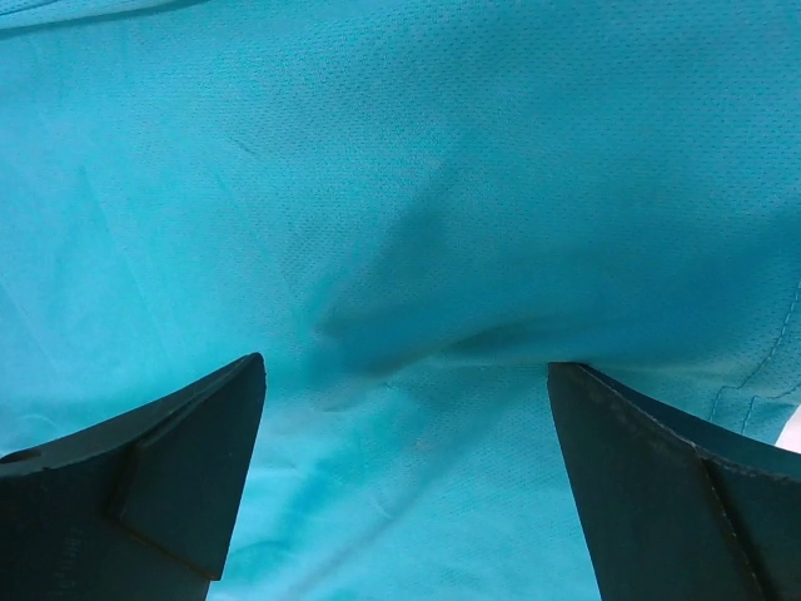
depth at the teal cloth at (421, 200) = 137mm
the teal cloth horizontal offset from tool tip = Right by 4mm
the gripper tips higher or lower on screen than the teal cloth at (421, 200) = Lower
